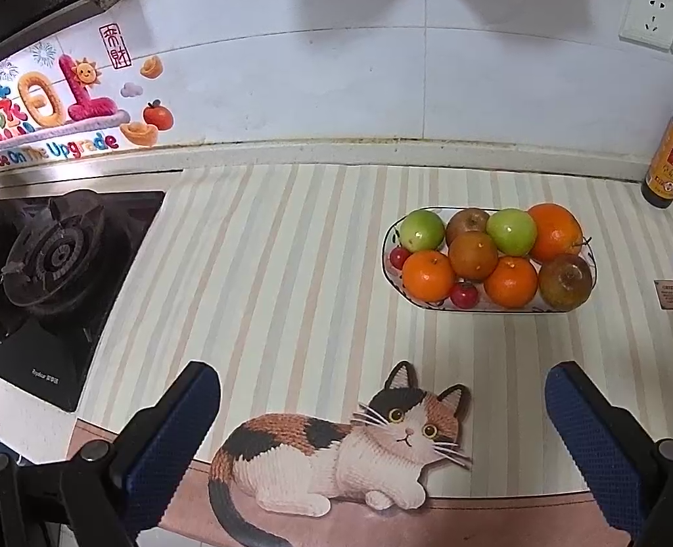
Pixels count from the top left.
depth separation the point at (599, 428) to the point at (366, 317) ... 40.5 cm
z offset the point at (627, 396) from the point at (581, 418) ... 28.2 cm
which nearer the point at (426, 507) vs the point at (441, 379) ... the point at (426, 507)
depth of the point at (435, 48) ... 45.5 cm
